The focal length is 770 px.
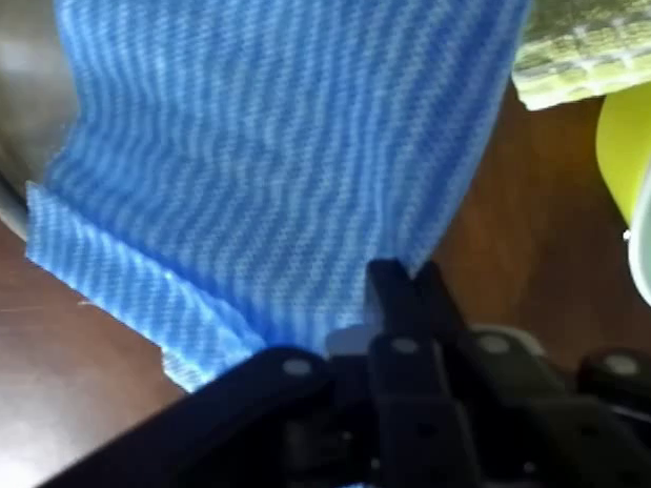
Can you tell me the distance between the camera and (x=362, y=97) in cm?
17.8

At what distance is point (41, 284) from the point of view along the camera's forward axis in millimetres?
287

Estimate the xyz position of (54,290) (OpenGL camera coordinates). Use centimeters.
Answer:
(-10.4, -1.8, -29.0)

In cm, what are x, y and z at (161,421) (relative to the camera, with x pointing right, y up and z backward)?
(-2.3, -2.4, -10.5)

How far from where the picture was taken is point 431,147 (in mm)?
171

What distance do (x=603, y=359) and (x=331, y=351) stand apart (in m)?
0.045

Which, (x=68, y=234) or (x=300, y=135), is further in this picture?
(x=68, y=234)

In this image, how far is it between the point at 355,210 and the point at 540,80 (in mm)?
85

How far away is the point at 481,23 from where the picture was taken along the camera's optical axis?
6.48 inches

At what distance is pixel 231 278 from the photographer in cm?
19.8

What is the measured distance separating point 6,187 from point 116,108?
0.068 m

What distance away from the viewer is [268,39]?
0.187 m

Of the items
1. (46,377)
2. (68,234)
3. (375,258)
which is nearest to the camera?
(375,258)

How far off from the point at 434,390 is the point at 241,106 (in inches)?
4.22

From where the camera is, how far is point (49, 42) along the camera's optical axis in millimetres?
233

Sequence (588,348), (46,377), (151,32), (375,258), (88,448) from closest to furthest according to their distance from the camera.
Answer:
(375,258) < (151,32) < (46,377) < (88,448) < (588,348)

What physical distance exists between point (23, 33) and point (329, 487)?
6.84 inches

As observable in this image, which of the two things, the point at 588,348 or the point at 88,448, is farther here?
the point at 588,348

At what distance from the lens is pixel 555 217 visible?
340 millimetres

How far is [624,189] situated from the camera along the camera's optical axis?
0.296 m

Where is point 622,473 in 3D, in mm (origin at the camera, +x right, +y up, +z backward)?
(34, -27, -93)

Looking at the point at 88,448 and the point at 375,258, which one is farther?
the point at 88,448
